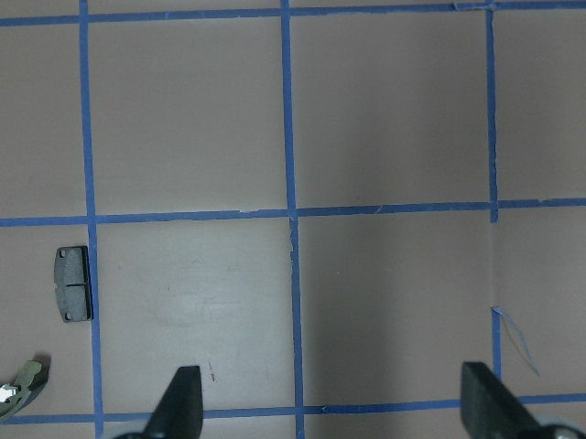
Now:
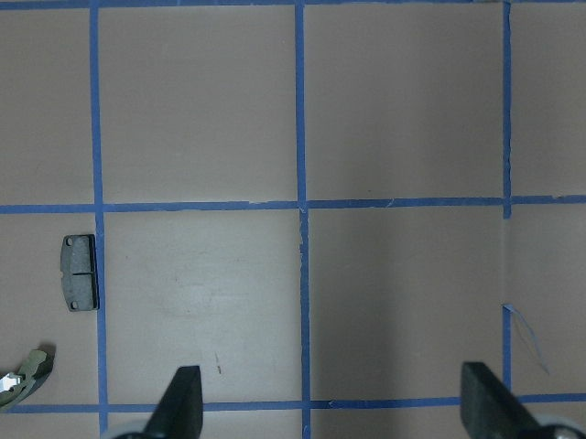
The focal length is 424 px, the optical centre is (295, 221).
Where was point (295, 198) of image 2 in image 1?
[285, 207]
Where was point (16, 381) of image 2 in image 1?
[12, 393]
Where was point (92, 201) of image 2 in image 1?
[84, 213]
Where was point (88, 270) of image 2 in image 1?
[81, 281]
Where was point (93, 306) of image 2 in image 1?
[87, 317]
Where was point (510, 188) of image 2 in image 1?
[496, 193]
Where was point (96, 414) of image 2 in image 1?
[92, 424]
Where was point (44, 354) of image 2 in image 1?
[39, 365]
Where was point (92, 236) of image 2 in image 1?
[84, 247]
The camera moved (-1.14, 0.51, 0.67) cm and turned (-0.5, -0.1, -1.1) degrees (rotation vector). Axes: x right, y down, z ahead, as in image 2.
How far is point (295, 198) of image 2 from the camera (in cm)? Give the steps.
Match in image 1: (285, 207)
Lens distortion: small
Corrected for the turn = (285, 207) rotated by (0.5, 0.1, 1.1) degrees = (286, 203)
Disparity in x = 286 − 295 = -9 px, too small to triangulate
Depth ≈ 50.3 cm
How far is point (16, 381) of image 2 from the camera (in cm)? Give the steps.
Match in image 1: (12, 393)
Lens distortion: small
Corrected for the turn = (12, 393) rotated by (0.5, 0.1, 1.1) degrees = (11, 383)
Disparity in x = 11 − 16 = -5 px, too small to triangulate
Depth ≈ 47.9 cm
